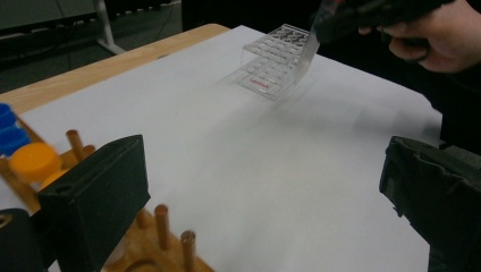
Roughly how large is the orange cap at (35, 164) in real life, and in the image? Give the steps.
Physical size ≈ 2.3 cm
Edge pixels: (24, 145), (45, 179)
Size in pixels = √((45 - 24)² + (179 - 145)²) = 40 px
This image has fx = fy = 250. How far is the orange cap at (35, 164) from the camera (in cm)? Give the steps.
Depth = focal length · physical size / size in pixels = 250 · 2.3 / 40 = 14.4 cm
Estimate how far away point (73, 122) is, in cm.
32.9
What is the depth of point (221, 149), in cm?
33.0
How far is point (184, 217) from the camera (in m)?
0.254
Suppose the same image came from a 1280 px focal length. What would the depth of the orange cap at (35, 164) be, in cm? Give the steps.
Depth = focal length · physical size / size in pixels = 1280 · 2.3 / 40 = 73.6 cm
